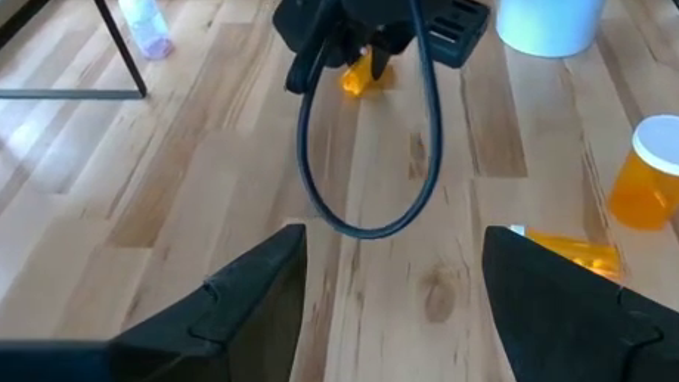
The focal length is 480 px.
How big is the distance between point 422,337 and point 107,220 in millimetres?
250

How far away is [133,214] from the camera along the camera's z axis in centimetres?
37.2

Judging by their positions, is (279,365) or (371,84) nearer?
(279,365)

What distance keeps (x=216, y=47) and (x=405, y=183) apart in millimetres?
273

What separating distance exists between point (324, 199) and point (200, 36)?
27.9cm

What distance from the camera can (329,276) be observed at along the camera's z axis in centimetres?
32.1

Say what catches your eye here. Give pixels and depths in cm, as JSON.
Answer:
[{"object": "upright orange vial", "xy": [660, 173], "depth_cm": 27.3}]

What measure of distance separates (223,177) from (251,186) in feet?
0.087

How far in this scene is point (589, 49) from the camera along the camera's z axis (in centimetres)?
44.3

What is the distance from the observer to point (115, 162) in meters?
0.409

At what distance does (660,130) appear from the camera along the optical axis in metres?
0.283

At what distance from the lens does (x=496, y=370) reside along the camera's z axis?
0.273 meters

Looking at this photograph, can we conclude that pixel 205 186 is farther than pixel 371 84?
No

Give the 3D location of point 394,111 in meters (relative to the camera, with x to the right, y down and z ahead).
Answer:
(0.049, -0.070, 0.416)

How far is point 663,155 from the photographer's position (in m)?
0.271

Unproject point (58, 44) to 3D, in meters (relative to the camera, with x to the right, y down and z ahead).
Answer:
(-0.315, -0.164, 0.538)

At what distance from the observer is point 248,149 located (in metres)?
0.403

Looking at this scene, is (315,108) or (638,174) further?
(315,108)
